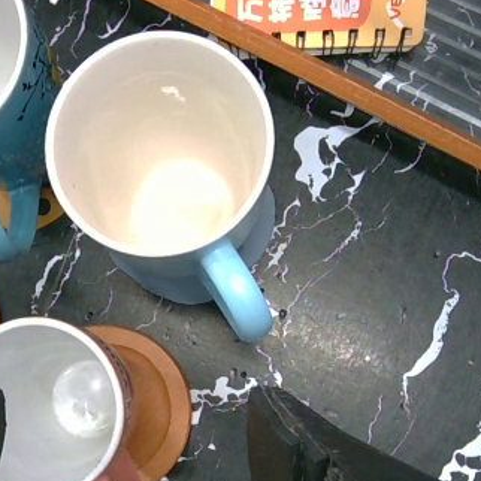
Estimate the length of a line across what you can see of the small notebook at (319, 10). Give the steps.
Physical size ~ 9.8 cm
Opposite edges: (224, 10), (424, 10)
Size in pixels = 424 - 224 = 200 px
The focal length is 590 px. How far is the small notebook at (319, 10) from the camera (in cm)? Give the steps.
Distance = focal length * physical size / size in pixels = 590 * 9.8 / 200 = 28.9 cm
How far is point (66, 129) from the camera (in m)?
0.22
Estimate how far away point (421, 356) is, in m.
0.29
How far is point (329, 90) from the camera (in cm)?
27.7
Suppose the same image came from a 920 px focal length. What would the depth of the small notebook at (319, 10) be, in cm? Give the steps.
Distance = focal length * physical size / size in pixels = 920 * 9.8 / 200 = 45.1 cm
